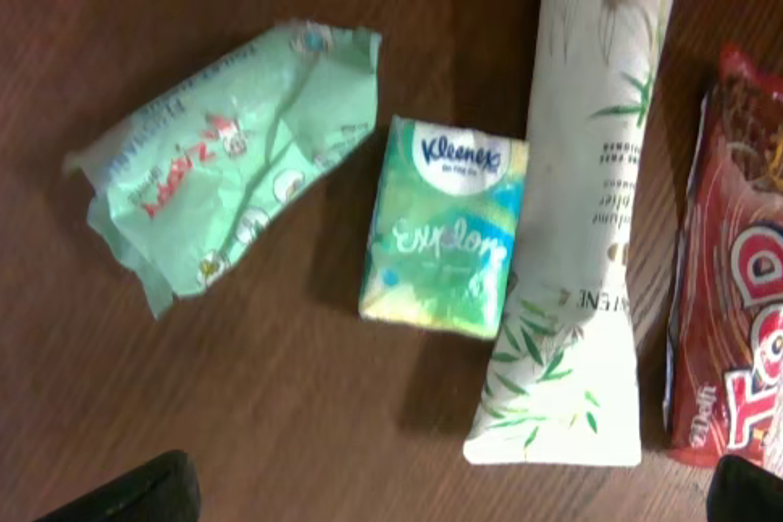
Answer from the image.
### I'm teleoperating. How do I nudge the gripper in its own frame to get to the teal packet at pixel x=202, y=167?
left 7.8 cm, up 3.8 cm and forward 9.1 cm

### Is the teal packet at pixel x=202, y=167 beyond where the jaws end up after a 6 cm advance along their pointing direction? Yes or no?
yes

